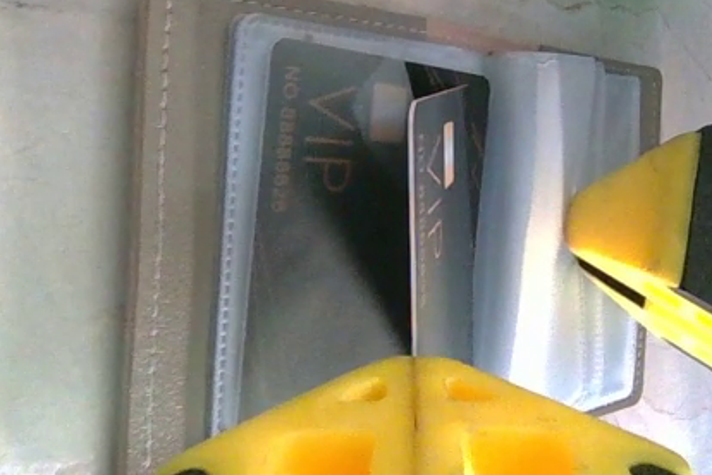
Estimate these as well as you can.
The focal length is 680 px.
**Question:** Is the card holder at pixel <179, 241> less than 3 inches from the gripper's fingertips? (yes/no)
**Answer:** Yes.

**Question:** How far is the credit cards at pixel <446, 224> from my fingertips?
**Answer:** I estimate 1.9 inches.

